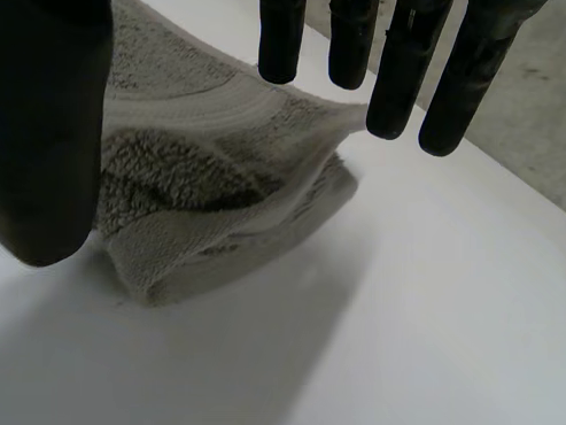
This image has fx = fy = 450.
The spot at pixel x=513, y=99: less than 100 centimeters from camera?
Yes
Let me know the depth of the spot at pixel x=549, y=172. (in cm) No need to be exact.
About 59 centimeters from the camera.
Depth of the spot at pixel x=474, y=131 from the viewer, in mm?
Estimated at 602 millimeters.
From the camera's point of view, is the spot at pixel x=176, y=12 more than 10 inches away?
Yes
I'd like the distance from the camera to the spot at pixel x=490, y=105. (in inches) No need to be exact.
Roughly 23 inches.
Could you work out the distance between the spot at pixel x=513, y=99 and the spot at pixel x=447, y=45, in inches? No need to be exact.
4 inches or so.
